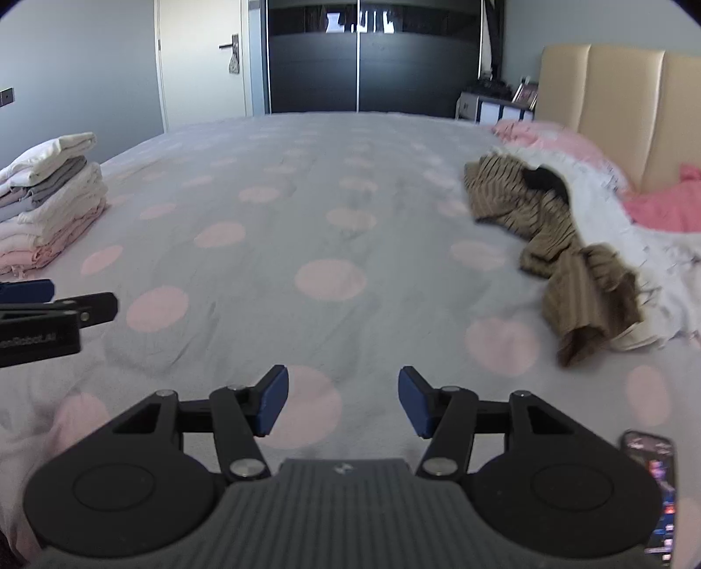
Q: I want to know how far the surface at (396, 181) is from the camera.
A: 0.577 m
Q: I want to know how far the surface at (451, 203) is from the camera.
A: 0.498 m
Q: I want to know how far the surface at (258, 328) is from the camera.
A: 0.276 m
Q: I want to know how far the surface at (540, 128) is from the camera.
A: 0.967 m
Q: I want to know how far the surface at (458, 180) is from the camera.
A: 0.598 m
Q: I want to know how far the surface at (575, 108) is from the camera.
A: 0.951 m
